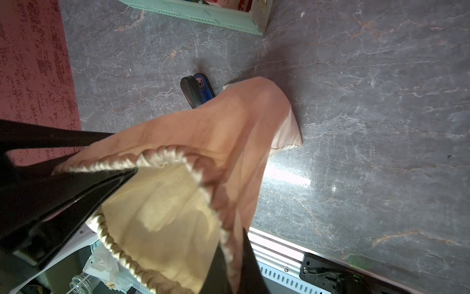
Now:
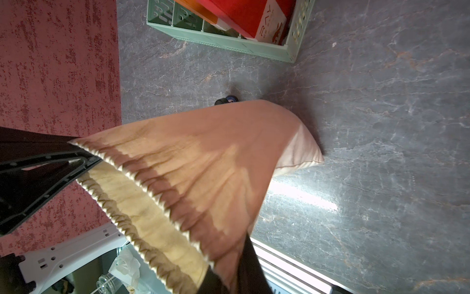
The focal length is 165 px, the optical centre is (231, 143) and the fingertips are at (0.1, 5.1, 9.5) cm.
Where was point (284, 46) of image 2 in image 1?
[249, 13]
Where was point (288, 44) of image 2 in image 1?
[254, 11]
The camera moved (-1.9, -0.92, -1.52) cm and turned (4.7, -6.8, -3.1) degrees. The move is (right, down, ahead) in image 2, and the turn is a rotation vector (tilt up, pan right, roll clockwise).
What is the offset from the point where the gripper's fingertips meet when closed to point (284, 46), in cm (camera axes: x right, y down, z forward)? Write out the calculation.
Same point in image 1: (249, 13)
Lens distortion: small
Corrected for the turn = (249, 13) rotated by (-4.7, 6.8, 3.1) degrees = (274, 33)
Parallax in y = 33 − 46 = -13 px
Pixels from centre = 33 − 143 = -110 px
Depth = (focal length × move down − pixels from centre × move ahead) ÷ parallax = (165 × (-0.92) − (-110) × (-1.52)) ÷ (-13) = (-151.8 − 167.2) ÷ (-13) = -319 ÷ (-13) = 24.5 cm
Right of the camera ≈ 7.8 cm
Down from the camera ≈ -13.4 cm
From the fingertips = (right, down, depth) − fingertips = (7.8, -13.4, 24.5) − (0.1, 5.1, 9.5) = (7.7, -18.5, 15.0) cm
Is that point where the fingertips would close? no
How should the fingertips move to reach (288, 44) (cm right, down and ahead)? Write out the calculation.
Same point in image 1: (254, 11)
Lens distortion: small
Corrected for the turn = (254, 11) rotated by (-4.7, 6.8, 3.1) degrees = (279, 31)
Parallax in y = 31 − 44 = -13 px
Pixels from centre = 31 − 143 = -112 px
Depth = (focal length × move down − pixels from centre × move ahead) ÷ parallax = (165 × (-0.92) − (-112) × (-1.52)) ÷ (-13) = (-151.8 − 170.24) ÷ (-13) = -322.04 ÷ (-13) = 24.8 cm
Right of the camera ≈ 8.6 cm
Down from the camera ≈ -13.8 cm
From the fingertips = (right, down, depth) − fingertips = (8.6, -13.8, 24.8) − (0.1, 5.1, 9.5) = (8.5, -18.9, 15.3) cm
Is that point where the fingertips would close? no
